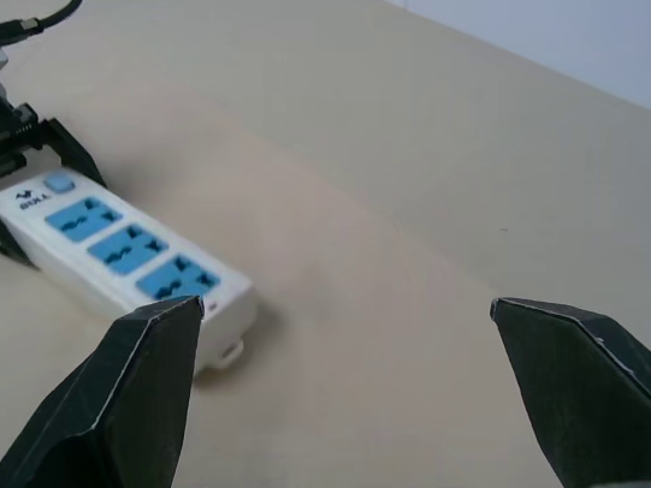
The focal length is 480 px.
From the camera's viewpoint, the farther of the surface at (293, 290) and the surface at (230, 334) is the surface at (293, 290).
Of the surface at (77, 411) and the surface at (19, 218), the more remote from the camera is the surface at (19, 218).
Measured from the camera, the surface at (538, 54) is 23.4 in away.
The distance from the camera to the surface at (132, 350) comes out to 2.7 in.
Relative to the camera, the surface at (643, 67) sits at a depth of 21.0 in.
